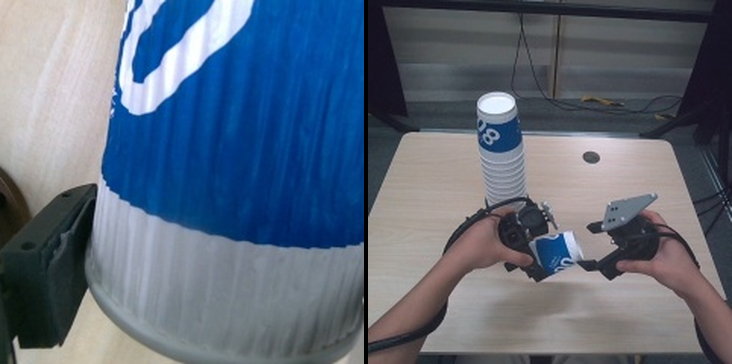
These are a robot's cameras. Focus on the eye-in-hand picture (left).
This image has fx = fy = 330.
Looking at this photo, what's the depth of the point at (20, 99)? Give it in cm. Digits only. 18
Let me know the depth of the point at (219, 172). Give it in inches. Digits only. 2
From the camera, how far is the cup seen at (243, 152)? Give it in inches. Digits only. 2
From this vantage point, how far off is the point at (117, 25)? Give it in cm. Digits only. 19
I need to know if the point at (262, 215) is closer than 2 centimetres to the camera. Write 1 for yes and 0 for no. 0
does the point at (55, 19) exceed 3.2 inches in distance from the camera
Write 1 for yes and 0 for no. 1
